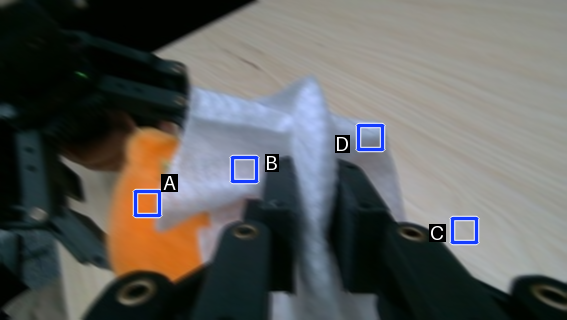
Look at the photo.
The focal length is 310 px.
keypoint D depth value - 0.103 m.
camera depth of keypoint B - 0.102 m.
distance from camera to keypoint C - 0.190 m.
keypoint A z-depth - 0.103 m.
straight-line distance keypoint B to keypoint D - 0.043 m.
